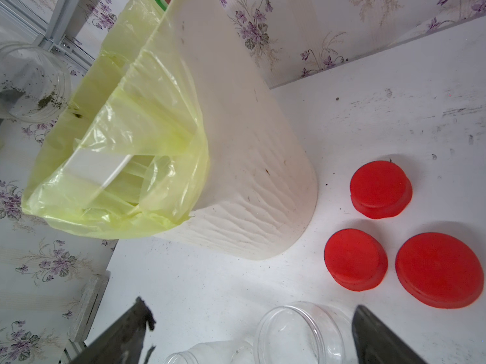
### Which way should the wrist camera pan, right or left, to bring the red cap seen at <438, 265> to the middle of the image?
right

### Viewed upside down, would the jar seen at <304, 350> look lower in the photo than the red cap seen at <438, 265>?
no

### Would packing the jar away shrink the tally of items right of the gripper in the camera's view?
yes

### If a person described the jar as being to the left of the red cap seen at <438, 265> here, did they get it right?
yes

